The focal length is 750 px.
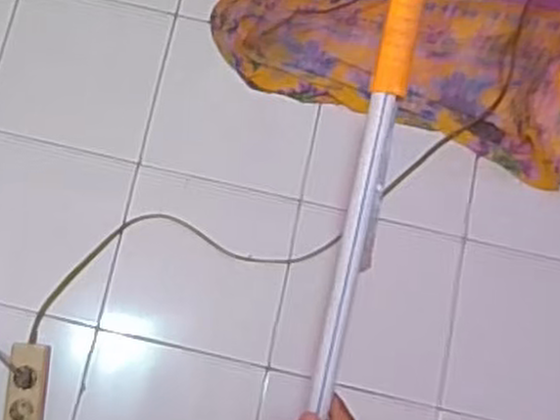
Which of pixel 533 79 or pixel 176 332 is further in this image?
pixel 533 79

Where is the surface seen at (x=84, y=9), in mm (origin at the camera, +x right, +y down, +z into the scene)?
(-359, -369, 1330)

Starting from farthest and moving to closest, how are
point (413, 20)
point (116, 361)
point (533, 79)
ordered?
point (533, 79), point (116, 361), point (413, 20)

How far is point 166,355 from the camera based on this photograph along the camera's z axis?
124.7 cm

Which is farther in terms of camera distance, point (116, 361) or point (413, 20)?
point (116, 361)

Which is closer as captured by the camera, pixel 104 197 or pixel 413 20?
pixel 413 20

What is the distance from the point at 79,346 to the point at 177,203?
0.29 m

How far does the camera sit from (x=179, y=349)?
1252mm

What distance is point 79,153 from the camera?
127.6 cm

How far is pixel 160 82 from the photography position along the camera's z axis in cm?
132.4

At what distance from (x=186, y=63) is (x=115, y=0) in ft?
0.60

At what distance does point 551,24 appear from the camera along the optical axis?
1465 millimetres

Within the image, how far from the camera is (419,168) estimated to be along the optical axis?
1.36m

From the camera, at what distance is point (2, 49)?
1.29m

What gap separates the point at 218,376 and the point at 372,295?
11.51 inches

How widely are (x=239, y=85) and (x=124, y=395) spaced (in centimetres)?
57.4

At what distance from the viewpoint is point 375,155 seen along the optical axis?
619 mm

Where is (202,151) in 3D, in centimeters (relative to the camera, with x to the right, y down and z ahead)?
(-14.1, -10.4, 131.4)

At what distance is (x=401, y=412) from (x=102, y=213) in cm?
60.0

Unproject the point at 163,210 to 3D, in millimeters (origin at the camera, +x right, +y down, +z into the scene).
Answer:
(-205, 0, 1281)

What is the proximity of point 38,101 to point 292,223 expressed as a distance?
0.50 m

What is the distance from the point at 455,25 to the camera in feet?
4.66

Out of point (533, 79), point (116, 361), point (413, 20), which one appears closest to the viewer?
point (413, 20)
